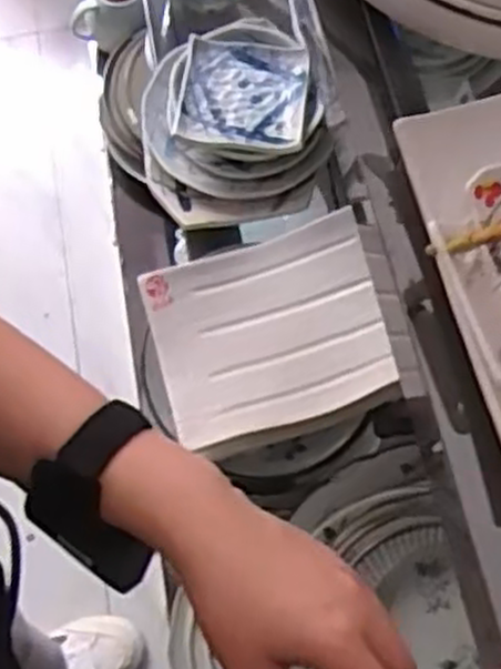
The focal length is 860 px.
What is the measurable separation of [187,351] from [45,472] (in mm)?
261

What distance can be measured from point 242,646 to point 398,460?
33.1 centimetres

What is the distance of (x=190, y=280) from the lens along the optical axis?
27.55 inches

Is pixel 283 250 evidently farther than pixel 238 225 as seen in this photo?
No

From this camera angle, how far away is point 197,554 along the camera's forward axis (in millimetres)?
410

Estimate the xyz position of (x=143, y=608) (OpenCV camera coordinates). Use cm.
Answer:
(-15.4, 38.3, 135.6)

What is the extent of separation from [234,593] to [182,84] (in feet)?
1.848

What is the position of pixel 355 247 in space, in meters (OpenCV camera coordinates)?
(0.084, -0.071, 0.688)

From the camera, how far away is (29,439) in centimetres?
43.6

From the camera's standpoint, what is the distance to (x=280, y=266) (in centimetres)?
69.8

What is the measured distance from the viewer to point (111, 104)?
1.434 m

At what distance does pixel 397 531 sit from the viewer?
24.79 inches

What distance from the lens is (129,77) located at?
4.573 ft

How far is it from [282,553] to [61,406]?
127mm

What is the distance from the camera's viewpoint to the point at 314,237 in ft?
2.283

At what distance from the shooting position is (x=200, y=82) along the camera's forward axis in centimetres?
82.6

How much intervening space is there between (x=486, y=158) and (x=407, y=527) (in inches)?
10.93

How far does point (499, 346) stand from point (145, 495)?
183 millimetres

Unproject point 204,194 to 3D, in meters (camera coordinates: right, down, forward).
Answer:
(-0.046, -0.140, 0.848)
